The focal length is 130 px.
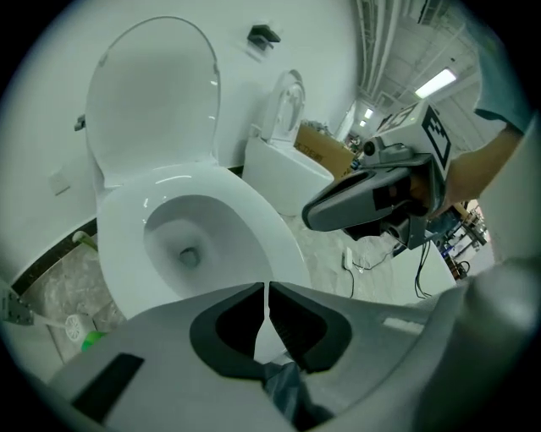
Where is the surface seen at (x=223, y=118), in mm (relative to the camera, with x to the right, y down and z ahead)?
(-297, -616, 666)

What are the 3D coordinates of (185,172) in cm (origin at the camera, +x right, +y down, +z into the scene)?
(-23.8, -12.5, 31.1)

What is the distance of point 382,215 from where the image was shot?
89 millimetres

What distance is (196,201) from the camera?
320mm

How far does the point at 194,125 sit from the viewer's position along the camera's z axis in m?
0.29

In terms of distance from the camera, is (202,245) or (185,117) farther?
(202,245)

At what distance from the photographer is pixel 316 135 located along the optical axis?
1.15m

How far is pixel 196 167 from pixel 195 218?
0.506 ft

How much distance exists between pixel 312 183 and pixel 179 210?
727 mm

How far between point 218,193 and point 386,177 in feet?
1.09

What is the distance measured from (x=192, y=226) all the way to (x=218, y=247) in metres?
0.11

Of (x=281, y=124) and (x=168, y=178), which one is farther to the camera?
(x=281, y=124)

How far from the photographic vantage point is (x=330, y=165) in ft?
4.02

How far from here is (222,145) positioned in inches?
32.17

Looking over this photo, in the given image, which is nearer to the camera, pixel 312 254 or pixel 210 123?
pixel 210 123

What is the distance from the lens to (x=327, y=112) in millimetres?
1872

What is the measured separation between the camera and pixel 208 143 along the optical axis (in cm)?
34.7
